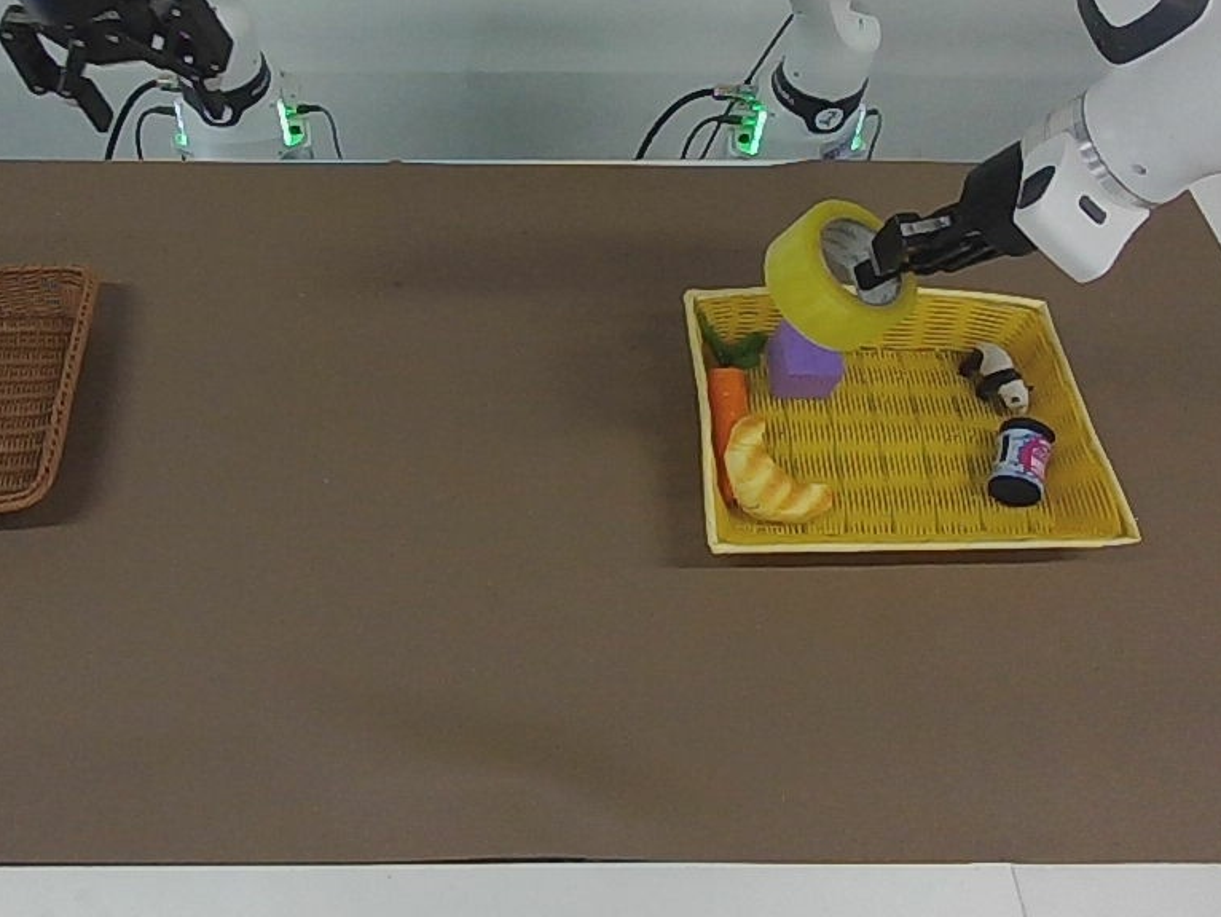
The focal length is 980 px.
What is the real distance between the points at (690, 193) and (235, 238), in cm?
56.1
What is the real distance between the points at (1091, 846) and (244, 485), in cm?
80.1
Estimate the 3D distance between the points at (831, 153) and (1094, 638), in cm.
71.6
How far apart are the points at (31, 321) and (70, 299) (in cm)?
5.8
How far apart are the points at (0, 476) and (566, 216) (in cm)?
68.4
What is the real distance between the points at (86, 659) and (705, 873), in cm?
55.6
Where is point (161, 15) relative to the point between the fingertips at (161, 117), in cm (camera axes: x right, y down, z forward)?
2.9, -4.8, -8.3
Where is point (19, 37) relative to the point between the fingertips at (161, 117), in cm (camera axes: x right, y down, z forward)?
-7.2, -3.8, -6.9
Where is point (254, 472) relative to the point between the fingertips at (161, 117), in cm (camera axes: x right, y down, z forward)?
0.5, 29.9, 25.5
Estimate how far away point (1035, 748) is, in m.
0.83
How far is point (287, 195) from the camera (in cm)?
121.4
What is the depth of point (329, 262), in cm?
115.1
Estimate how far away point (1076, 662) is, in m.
0.88
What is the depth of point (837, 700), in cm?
85.7
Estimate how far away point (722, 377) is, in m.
1.00
